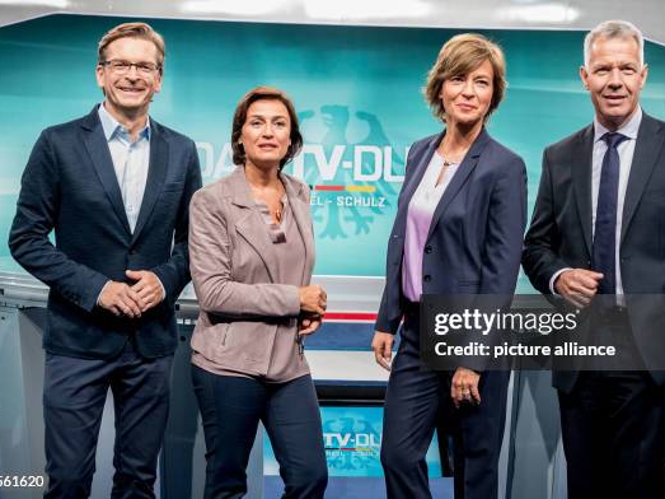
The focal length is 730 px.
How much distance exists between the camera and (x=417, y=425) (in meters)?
2.05

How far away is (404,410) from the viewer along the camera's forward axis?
2.05m

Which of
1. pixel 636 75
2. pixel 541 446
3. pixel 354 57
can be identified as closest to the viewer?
pixel 636 75

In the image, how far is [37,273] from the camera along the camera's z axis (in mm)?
2088

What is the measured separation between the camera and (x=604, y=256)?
1.98 meters

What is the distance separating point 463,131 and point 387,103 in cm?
387

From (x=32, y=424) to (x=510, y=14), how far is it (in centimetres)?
428

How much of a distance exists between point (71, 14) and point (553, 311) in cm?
484

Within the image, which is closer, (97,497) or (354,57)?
(97,497)

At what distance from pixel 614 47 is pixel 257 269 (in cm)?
112

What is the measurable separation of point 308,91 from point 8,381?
3.73 metres

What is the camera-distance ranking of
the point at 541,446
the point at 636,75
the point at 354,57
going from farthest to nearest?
the point at 354,57 > the point at 541,446 > the point at 636,75

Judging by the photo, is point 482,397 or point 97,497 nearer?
point 482,397

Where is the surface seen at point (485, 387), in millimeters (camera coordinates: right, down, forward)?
(413, 374, 1976)

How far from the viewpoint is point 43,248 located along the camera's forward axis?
82.1 inches

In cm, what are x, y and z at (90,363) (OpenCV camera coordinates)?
(-69, 32, 211)

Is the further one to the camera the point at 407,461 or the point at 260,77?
the point at 260,77

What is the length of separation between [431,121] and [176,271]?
406cm

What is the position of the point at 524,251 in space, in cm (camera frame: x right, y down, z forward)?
(57, 1, 216)

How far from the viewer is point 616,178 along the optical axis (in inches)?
77.7

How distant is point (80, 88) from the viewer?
579 cm

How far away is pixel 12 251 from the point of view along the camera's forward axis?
212cm

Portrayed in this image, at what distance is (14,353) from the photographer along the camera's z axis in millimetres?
2572
